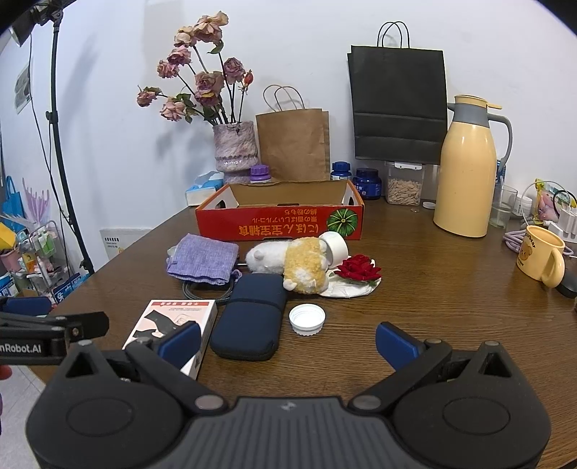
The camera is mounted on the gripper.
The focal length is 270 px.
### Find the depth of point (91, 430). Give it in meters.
0.036 meters

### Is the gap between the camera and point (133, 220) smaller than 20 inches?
no

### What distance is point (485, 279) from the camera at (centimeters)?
35.6 centimeters

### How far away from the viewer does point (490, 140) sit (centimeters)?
40.0 centimeters

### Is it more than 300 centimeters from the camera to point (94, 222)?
no

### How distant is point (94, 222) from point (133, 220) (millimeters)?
335 millimeters

